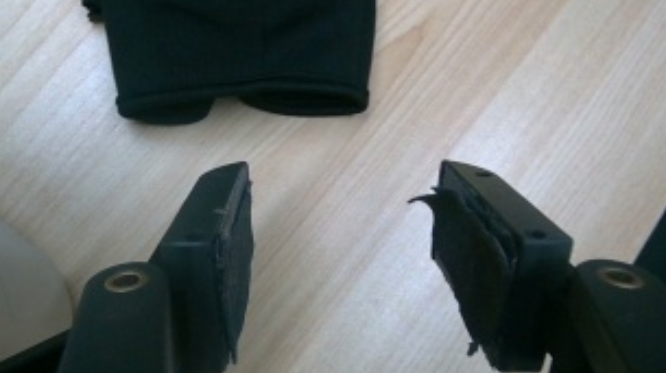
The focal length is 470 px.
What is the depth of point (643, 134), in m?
0.19
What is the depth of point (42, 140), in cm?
15.3
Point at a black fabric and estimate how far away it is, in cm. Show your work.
Location: (239, 22)
Edge pixels: (108, 35), (372, 35)
Size in the image = 372 - 108 = 264 px
Physical size ~ 8.7 cm
Distance from the camera = focal length * physical size / size in the image = 470 * 8.7 / 264 = 15.5 cm
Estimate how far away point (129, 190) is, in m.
0.15
